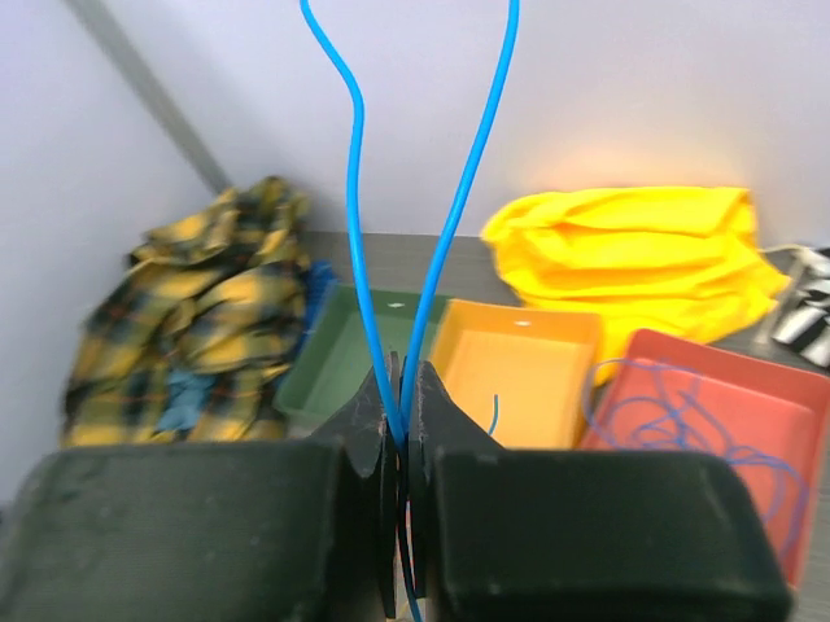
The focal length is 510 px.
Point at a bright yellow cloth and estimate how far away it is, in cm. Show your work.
Position in the image: (667, 259)
Edge pixels: (622, 190), (646, 326)
Span in pixels = √((646 - 622)² + (326 - 190)²) = 138 px
Real span ≈ 15.8 cm
Depth = focal length · real span / span in pixels = 510 · 15.8 / 138 = 58.4 cm
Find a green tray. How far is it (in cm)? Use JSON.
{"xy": [327, 375], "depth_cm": 71.3}
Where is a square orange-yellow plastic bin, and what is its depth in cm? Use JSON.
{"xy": [528, 357], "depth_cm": 62.6}
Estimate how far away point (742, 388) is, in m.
0.530
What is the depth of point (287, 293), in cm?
70.2
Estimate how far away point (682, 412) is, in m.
0.535
